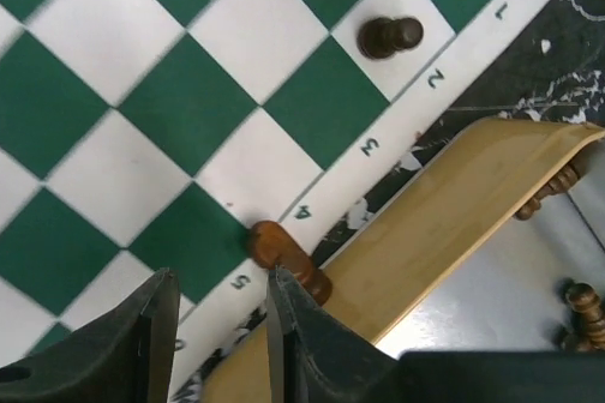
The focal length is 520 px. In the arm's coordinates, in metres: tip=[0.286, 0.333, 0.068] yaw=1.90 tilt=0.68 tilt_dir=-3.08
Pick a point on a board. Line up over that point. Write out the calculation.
Board: at (46, 98)
Spot straight below the gripper: (196, 234)
Gap right in the picture ≈ -0.050 m
Gap up in the picture ≈ 0.051 m
Picture right, in the arm's axes = (cos(yaw), sin(yaw)) = (cos(1.90), sin(1.90)) = (-0.323, 0.946)
Picture up, in the arm's axes = (-sin(yaw), cos(yaw)) = (-0.946, -0.323)
Move = gap right · picture right + gap up · picture up = -0.050 · (-0.323, 0.946) + 0.051 · (-0.946, -0.323) = (-0.032, -0.064) m
Goal = tip + move = (0.286, 0.333) + (-0.032, -0.064) = (0.254, 0.269) m
Distance to move = √((-0.032)² + (-0.064)²) = 0.072 m
Already lined up (within 0.02 m)? 0.072 ≥ 0.02, so no
